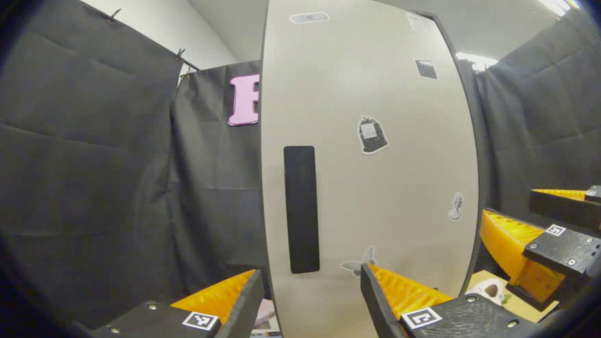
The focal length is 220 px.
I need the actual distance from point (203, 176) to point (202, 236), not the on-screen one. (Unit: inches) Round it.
13
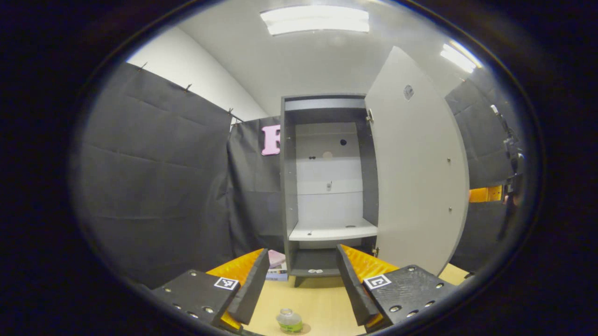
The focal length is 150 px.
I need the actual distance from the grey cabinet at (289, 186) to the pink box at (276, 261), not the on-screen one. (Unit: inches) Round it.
23
